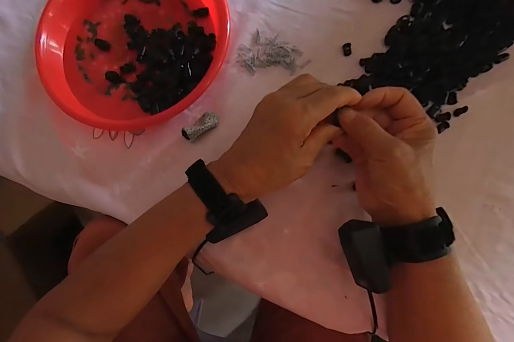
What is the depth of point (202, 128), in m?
0.333
